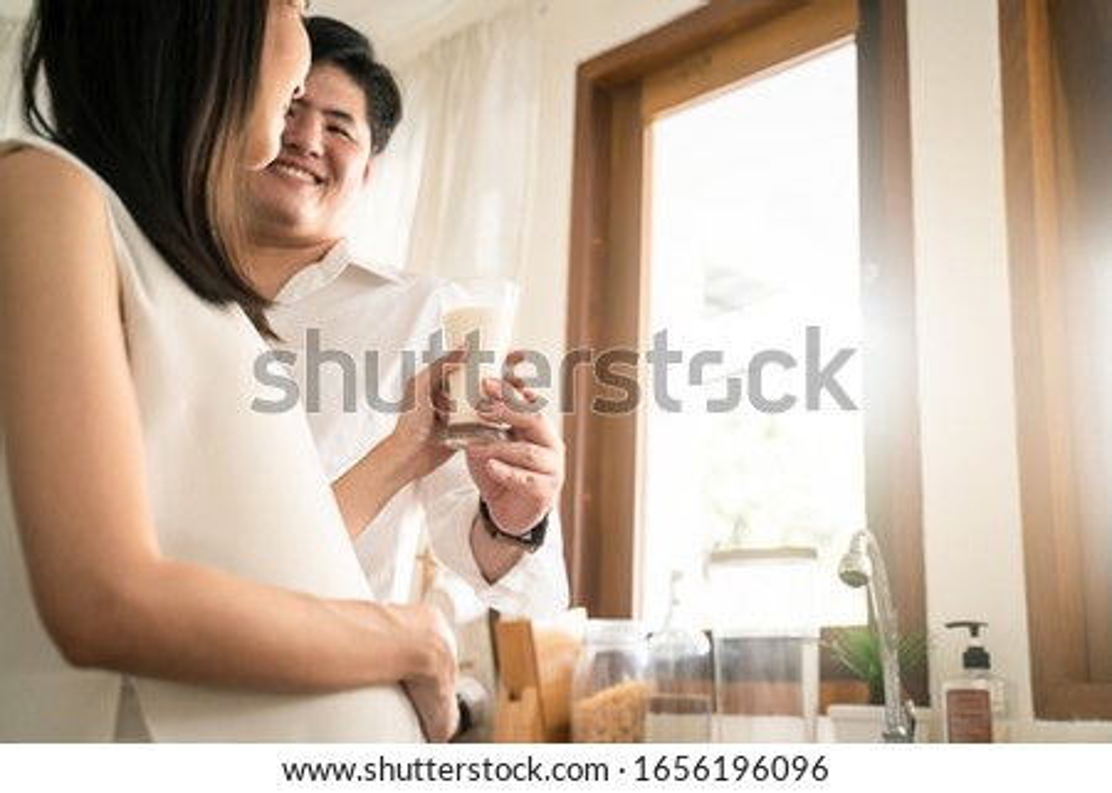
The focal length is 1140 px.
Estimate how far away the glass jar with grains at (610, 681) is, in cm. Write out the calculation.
Endpoints: (610, 619), (610, 743)
Actual span ≈ 15.0 cm
Span in the image = 743 − 619 = 124 px
Distance from the camera = focal length × actual span ÷ span in the image = 1140 × 15.0 ÷ 124 = 137.9 cm
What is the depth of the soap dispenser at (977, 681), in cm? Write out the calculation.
Endpoints: (969, 619), (976, 743)
Actual span ≈ 11.6 cm
Span in the image = √((976 − 969)² + (743 − 619)²) = 124 px
Distance from the camera = focal length × actual span ÷ span in the image = 1140 × 11.6 ÷ 124 = 106.6 cm
